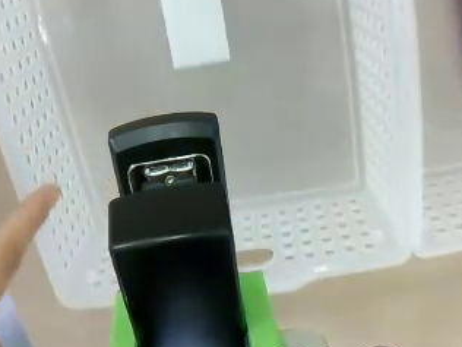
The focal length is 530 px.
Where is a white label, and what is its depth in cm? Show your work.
Pixel: (195, 16)
Edge pixels: (166, 28), (224, 19)
Size in the image = √((224 − 166)² + (28 − 19)²) = 59 px
Physical size ≈ 3.5 cm
Distance from the camera = focal length × physical size ÷ size in the image = 530 × 3.5 ÷ 59 = 31.4 cm
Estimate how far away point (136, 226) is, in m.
0.113
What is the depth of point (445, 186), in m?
0.334
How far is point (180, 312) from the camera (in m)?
0.116
